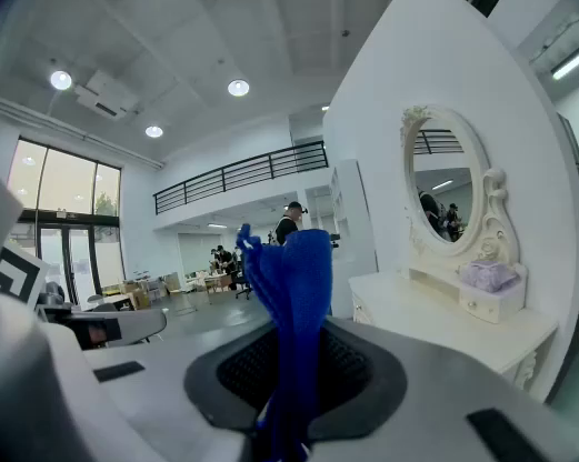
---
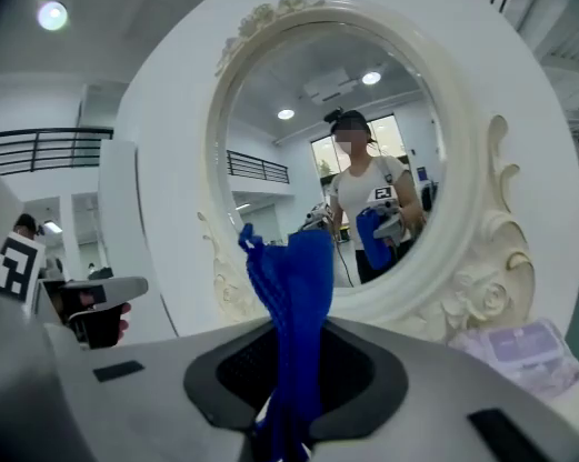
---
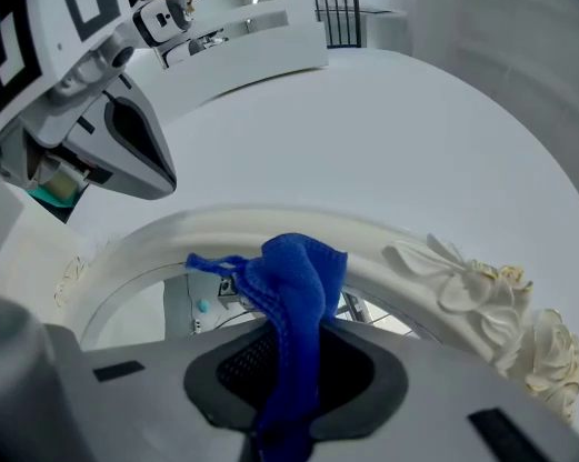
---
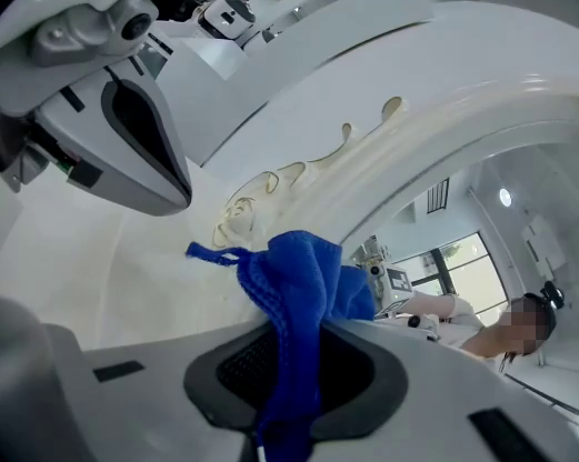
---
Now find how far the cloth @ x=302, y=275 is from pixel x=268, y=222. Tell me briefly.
Estimated: 0.10 m.
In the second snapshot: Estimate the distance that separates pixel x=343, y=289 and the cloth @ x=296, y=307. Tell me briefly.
Just about 0.22 m.
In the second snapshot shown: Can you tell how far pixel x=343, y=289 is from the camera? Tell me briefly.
Roughly 0.27 m from the viewpoint.
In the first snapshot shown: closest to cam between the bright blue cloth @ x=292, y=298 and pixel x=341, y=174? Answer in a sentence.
I'd say the bright blue cloth @ x=292, y=298.
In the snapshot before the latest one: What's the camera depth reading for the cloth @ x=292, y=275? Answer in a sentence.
It's roughly 0.09 m from the lens.
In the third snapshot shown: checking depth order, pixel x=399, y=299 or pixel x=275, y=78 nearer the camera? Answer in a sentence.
Pretty sure it's pixel x=399, y=299.
